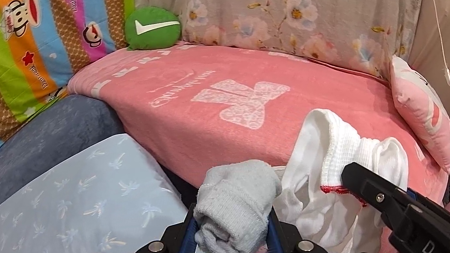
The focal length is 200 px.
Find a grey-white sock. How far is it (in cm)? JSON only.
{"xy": [236, 197], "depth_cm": 9.5}
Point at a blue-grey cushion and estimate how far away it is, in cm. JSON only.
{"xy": [74, 122], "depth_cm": 57.4}
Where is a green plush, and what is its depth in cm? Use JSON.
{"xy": [140, 21], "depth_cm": 90.0}
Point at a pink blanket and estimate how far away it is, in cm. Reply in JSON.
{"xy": [203, 107], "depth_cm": 48.8}
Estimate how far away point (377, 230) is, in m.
0.109
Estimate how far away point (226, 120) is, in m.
0.455
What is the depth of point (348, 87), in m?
0.630
